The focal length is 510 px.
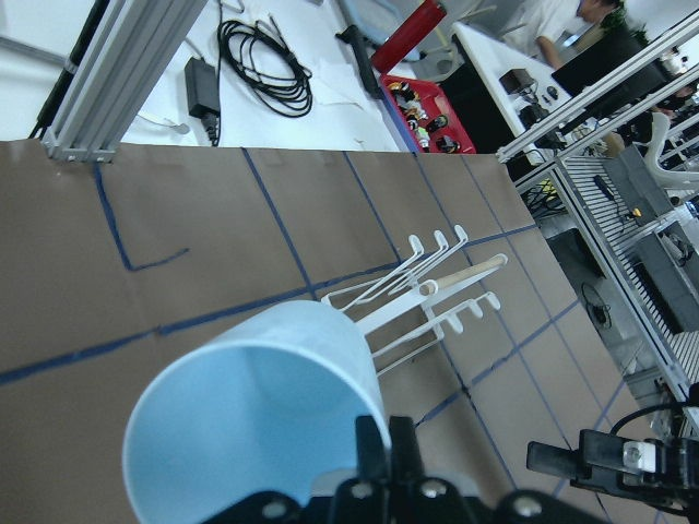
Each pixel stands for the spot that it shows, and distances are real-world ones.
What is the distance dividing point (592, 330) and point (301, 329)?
1388mm

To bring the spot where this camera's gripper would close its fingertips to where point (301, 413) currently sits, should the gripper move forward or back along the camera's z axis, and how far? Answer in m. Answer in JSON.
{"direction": "forward", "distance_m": 0.057}

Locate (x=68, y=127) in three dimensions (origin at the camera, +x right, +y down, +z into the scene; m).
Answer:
(-0.283, -0.137, 0.504)

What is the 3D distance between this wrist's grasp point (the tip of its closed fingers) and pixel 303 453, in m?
0.057

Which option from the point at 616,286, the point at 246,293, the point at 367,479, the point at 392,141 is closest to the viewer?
the point at 367,479

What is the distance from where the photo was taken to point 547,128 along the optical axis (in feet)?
4.478

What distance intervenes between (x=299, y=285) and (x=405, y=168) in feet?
1.549

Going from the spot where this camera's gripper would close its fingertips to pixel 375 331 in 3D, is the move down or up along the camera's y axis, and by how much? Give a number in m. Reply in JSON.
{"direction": "down", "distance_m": 0.045}

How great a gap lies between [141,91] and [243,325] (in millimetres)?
425

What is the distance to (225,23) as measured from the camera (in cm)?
98.5

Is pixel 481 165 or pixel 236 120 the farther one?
pixel 481 165

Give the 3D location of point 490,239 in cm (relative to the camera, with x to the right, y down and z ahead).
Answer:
(32.8, -5.8, 120.1)

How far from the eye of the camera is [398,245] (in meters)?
0.928

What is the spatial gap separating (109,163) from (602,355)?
125.4 cm

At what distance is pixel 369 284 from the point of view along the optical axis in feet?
2.675

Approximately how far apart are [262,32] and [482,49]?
143.1 centimetres

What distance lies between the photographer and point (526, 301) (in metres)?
1.181

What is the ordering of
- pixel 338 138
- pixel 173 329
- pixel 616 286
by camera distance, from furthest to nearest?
pixel 616 286
pixel 338 138
pixel 173 329

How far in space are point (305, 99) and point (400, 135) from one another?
294 mm

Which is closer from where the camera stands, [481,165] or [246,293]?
[246,293]

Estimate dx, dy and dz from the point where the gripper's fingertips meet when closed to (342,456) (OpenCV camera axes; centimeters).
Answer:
(-1.6, 1.8, 3.8)

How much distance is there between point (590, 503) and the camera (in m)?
0.949

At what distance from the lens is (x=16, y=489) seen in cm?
39.9

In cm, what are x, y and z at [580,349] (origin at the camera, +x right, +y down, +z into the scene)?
(56.4, 21.2, 125.3)

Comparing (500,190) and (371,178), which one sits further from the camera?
(500,190)

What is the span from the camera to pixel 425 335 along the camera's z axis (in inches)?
33.80

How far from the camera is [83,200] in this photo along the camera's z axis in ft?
1.802
